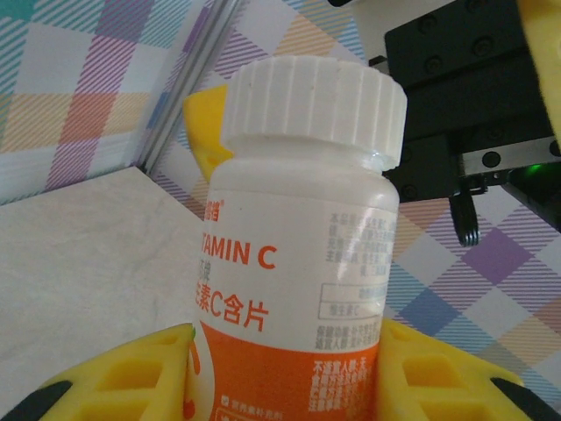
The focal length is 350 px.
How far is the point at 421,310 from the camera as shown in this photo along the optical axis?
2.367 feet

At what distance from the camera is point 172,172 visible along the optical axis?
31.16 inches

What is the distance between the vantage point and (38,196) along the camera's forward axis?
525 mm

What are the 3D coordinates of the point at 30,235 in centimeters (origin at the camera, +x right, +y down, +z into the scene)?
(-33.5, 3.3, 46.5)

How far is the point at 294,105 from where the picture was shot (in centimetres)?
6.8

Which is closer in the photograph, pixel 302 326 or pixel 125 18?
pixel 302 326

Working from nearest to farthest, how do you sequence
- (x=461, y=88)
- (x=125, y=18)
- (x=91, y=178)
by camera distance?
1. (x=461, y=88)
2. (x=125, y=18)
3. (x=91, y=178)

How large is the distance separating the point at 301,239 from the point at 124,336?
44.4 cm

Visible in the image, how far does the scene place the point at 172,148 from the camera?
2.533 ft

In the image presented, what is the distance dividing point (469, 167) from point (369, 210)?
3.56 inches

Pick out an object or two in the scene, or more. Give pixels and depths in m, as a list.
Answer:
- bottle [298, 263]: 0.067 m

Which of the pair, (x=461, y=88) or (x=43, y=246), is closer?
(x=461, y=88)

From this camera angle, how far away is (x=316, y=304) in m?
0.067

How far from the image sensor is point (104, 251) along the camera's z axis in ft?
1.699

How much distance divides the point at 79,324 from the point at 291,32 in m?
0.580

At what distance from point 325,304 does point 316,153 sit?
30 mm

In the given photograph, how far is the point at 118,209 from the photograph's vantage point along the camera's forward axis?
0.605m

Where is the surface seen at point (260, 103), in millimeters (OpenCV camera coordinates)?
(-3, -22, 71)
